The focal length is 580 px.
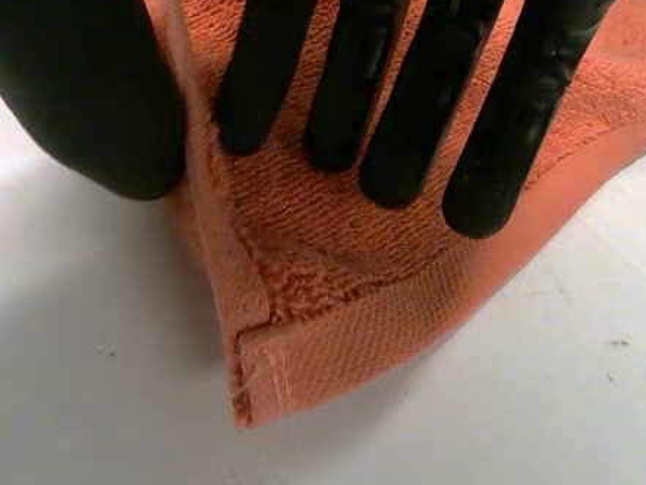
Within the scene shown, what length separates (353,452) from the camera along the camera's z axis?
0.110 metres

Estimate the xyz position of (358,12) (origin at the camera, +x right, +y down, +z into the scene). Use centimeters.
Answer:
(0.8, -5.2, 12.8)

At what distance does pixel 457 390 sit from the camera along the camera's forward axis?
0.128 meters

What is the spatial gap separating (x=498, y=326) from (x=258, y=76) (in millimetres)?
83

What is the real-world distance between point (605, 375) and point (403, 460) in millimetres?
66

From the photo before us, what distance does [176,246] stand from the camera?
119 mm

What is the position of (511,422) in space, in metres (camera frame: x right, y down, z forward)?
(0.041, 0.039, 0.128)

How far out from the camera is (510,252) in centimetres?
15.6

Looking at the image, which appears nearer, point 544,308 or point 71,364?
point 71,364

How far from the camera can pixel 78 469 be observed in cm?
9.0

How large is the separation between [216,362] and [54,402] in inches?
1.12

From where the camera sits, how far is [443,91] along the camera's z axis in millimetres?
121

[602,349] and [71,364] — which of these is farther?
[602,349]

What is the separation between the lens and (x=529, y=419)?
130mm

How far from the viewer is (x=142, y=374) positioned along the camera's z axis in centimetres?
10.2

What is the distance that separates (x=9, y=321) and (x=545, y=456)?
0.111 meters

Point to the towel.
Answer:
(334, 287)

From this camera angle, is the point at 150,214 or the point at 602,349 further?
the point at 602,349
